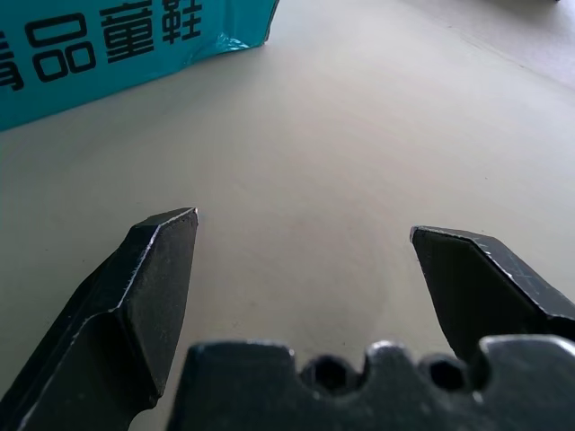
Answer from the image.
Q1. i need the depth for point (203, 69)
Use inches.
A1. Somewhere near 6.6 in.

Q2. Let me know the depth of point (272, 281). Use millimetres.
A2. It's 114 mm away.

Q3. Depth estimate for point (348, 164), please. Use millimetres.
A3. 149 mm from the camera.

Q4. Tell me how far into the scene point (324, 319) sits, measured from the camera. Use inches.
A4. It's about 4.3 in away.

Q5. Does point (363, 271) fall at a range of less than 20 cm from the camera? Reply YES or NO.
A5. YES

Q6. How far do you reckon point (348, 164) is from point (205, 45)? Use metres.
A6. Around 0.087 m.

